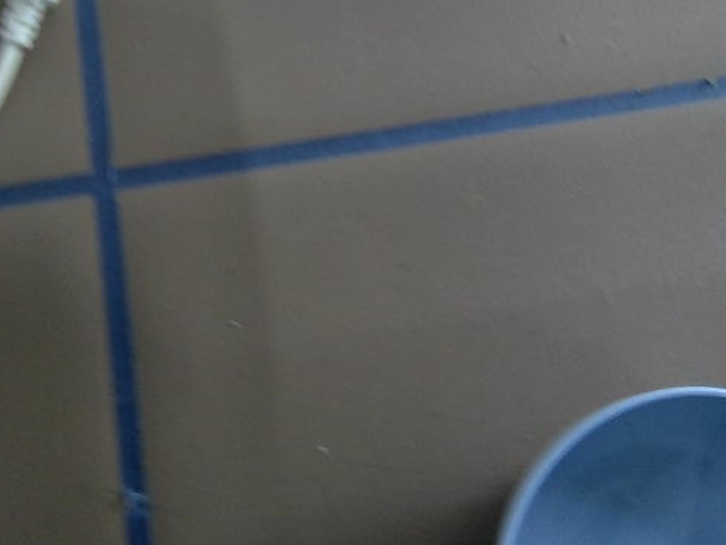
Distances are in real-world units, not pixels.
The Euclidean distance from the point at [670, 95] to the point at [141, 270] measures 23.8cm.
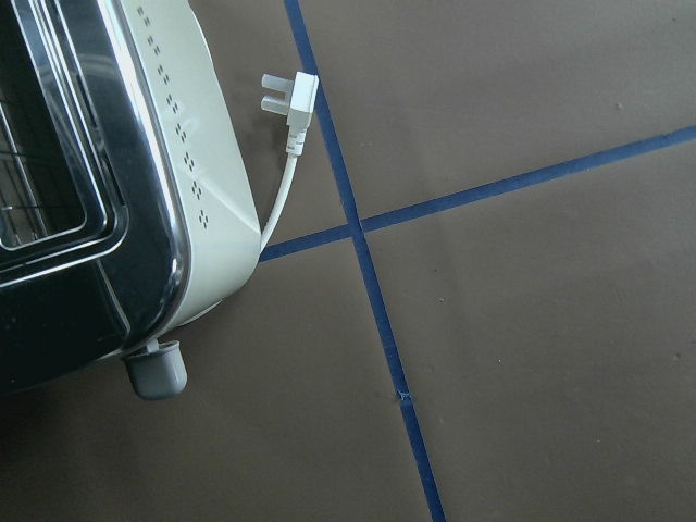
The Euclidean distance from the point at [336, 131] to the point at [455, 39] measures 10.6cm.
